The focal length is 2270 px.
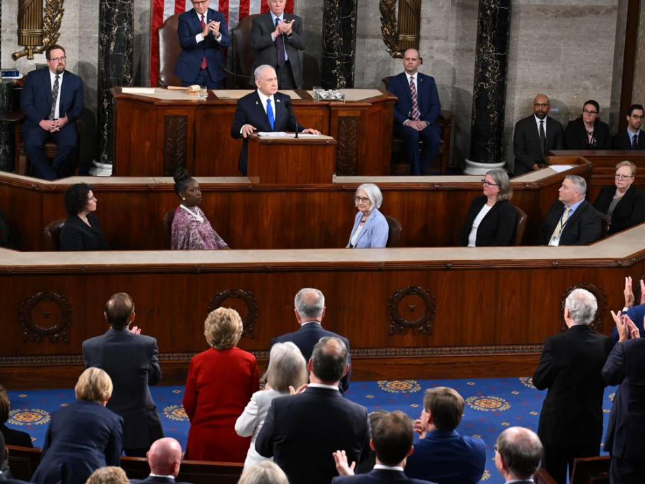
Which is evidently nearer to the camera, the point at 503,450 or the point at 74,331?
the point at 503,450

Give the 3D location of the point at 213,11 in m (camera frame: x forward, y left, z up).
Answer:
(22.71, 1.09, 2.31)

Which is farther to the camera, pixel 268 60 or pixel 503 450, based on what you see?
pixel 268 60

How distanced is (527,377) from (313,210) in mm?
2664

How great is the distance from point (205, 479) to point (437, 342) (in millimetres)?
6126

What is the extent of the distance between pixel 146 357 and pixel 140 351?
46 mm

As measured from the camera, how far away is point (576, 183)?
17.2 m

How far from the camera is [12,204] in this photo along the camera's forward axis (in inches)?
697

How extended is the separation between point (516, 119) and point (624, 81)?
152 centimetres

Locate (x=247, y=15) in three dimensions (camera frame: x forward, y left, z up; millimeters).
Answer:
(24921, 823, 2484)

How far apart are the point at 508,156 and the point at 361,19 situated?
7.48ft

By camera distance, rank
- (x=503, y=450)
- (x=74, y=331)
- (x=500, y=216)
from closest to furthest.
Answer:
(x=503, y=450)
(x=74, y=331)
(x=500, y=216)

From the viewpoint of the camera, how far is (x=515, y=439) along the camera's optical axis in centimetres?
825

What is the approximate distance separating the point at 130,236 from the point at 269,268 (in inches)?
112

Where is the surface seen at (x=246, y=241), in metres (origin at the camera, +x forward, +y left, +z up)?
(17.60, 0.59, 0.00)

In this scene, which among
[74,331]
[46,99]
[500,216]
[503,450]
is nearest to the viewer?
[503,450]

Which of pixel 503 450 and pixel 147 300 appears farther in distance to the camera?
pixel 147 300

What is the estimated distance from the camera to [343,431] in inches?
359

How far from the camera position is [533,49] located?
991 inches

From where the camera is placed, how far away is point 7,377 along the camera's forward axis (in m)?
14.6

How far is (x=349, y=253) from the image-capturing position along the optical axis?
15.6 m

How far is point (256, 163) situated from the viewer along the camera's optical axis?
17650 mm

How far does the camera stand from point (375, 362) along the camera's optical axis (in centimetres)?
1542
